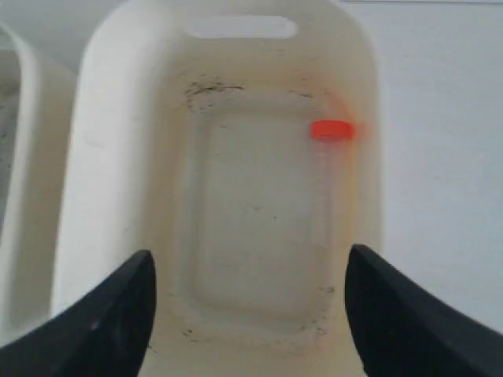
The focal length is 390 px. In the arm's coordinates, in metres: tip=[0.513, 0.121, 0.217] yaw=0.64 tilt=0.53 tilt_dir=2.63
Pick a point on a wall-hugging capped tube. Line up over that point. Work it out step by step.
Wall-hugging capped tube: pixel (332, 130)
Spot straight below the gripper: (303, 240)
Gap right in the picture ~ 0.024 m
Gap up in the picture ~ 0.089 m
Picture right, in the arm's axes = (cos(yaw), sin(yaw)) = (cos(0.64), sin(0.64)) = (0.802, 0.597)
Picture up, in the arm's axes = (-sin(yaw), cos(yaw)) = (-0.597, 0.802)
Move = gap right * picture right + gap up * picture up = 0.024 * (0.802, 0.597) + 0.089 * (-0.597, 0.802) = (-0.034, 0.086) m
Goal = tip + move = (0.513, 0.121) + (-0.034, 0.086) = (0.479, 0.207) m
Length of the move = sqrt((-0.034)**2 + 0.086**2) = 0.092 m
Already lined up (within 0.02 m)? 0.092 >= 0.02, so no
